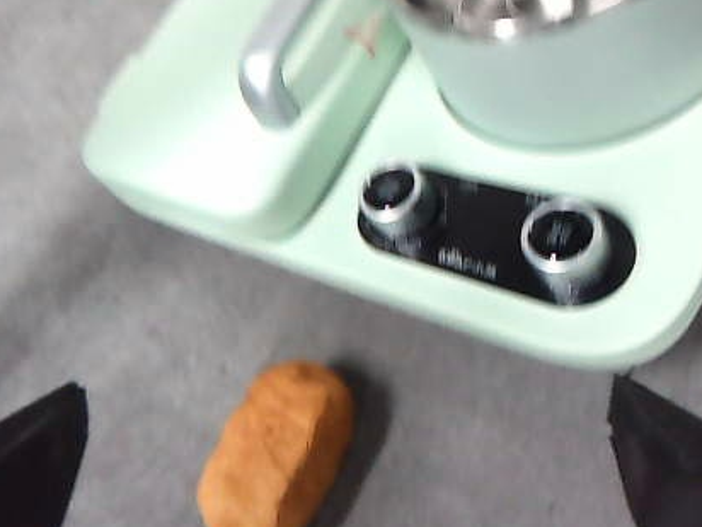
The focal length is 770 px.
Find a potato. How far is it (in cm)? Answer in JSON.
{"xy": [275, 456], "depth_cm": 34.9}
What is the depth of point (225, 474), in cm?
35.1
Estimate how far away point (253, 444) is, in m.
0.354
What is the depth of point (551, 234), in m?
0.314
